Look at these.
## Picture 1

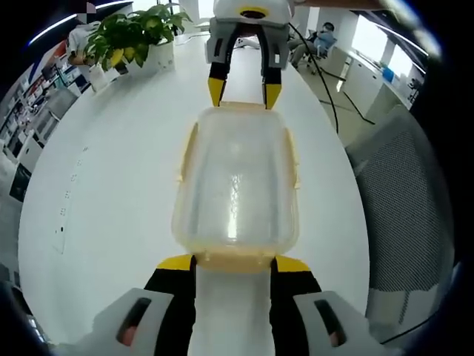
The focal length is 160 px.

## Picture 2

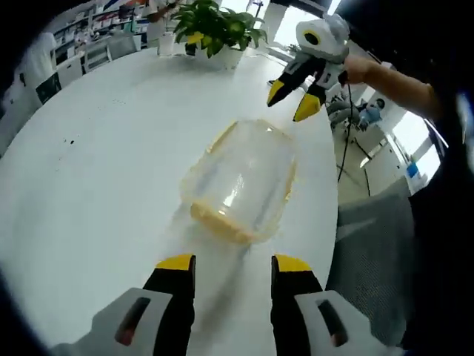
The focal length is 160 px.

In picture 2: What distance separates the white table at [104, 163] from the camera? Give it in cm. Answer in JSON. {"answer_cm": 20.3}
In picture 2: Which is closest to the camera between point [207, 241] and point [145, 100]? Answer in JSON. {"answer": "point [207, 241]"}
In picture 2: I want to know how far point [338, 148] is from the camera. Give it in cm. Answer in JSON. {"answer_cm": 225.2}
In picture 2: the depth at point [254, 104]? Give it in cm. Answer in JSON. {"answer_cm": 42.1}
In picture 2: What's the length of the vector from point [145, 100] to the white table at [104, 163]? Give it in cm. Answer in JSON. {"answer_cm": 21.4}
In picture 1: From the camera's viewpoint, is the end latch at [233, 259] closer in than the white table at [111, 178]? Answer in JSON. {"answer": true}
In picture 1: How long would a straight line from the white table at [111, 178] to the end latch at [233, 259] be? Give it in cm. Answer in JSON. {"answer_cm": 25.9}
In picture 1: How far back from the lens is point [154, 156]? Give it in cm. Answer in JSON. {"answer_cm": 24.1}
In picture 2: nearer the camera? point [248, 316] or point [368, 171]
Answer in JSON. {"answer": "point [248, 316]"}
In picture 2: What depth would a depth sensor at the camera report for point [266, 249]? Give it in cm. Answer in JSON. {"answer_cm": 21.2}
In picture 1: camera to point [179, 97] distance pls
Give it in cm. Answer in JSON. {"answer_cm": 32.3}
